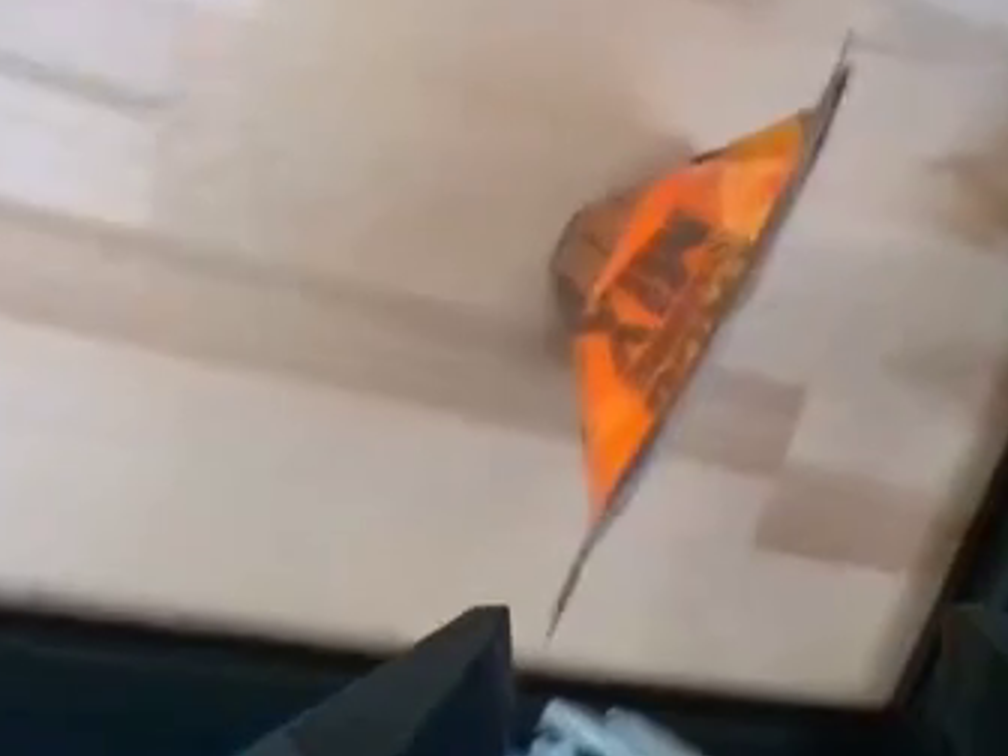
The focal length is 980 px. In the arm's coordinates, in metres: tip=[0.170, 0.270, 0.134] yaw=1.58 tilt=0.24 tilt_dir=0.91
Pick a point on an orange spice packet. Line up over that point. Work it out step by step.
Orange spice packet: pixel (664, 244)
Spot straight below the gripper: (634, 385)
Error right in the picture ~ 0.011 m
Error up in the picture ~ 0.018 m
Picture right, in the arm's axes = (cos(yaw), sin(yaw)) = (cos(1.58), sin(1.58)) = (-0.009, 1.000)
Picture up, in the arm's axes = (-sin(yaw), cos(yaw)) = (-1.000, -0.009)
Move = error right * picture right + error up * picture up = 0.011 * (-0.009, 1.000) + 0.018 * (-1.000, -0.009) = (-0.018, 0.011) m
New position = tip + move = (0.170, 0.270) + (-0.018, 0.011) = (0.152, 0.281) m
Distance to move = sqrt((-0.018)**2 + 0.011**2) = 0.021 m
Lined up before the move (within 0.02 m)? 0.021 >= 0.02, so no
